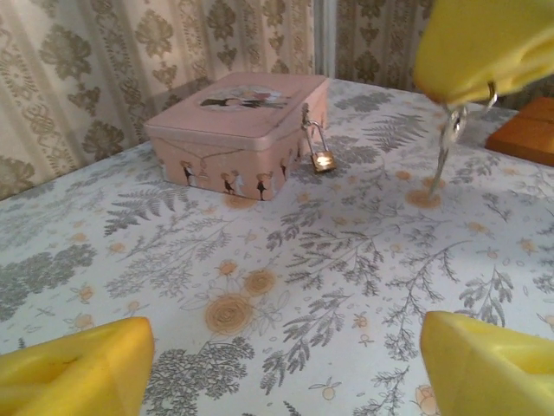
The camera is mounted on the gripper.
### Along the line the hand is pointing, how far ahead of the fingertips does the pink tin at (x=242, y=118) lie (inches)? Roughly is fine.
14

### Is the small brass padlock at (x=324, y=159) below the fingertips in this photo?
no

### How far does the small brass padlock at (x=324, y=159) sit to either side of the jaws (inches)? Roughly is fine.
right 2

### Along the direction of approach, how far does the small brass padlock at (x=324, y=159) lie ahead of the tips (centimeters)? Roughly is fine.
37

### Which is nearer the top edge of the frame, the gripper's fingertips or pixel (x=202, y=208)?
pixel (x=202, y=208)

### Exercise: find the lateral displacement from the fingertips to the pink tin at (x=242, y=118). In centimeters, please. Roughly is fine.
left 5

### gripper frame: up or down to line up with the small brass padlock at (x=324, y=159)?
down

